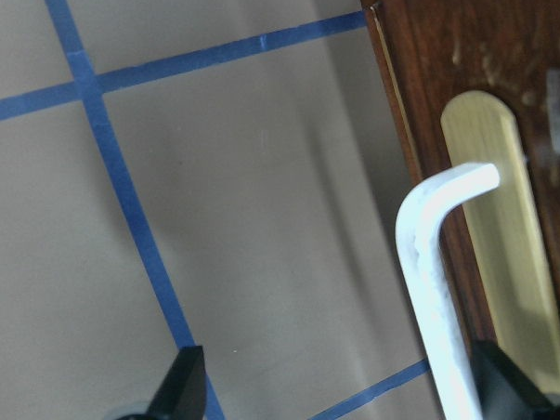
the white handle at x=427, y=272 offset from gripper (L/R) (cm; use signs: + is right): +3.0
